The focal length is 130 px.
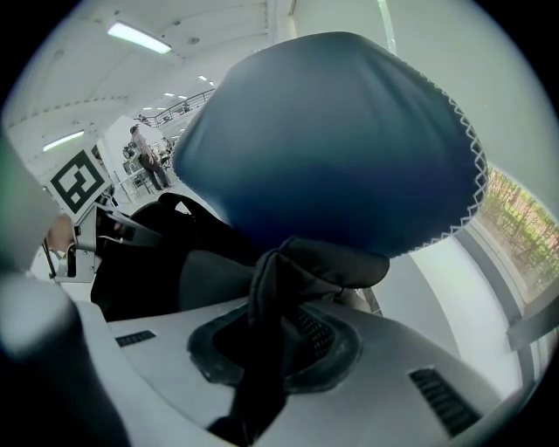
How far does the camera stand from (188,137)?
20.6 cm

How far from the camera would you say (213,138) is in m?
0.199

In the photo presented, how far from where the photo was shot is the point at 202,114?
0.182m

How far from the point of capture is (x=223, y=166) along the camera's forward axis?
0.716 ft

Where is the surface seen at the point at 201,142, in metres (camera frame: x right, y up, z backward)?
(-0.154, 0.165, -0.209)

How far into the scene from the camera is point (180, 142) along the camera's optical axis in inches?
8.26

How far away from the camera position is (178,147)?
0.214m

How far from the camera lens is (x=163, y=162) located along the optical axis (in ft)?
10.624

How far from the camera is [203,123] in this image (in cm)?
19.0

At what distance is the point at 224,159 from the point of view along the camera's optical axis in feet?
0.695
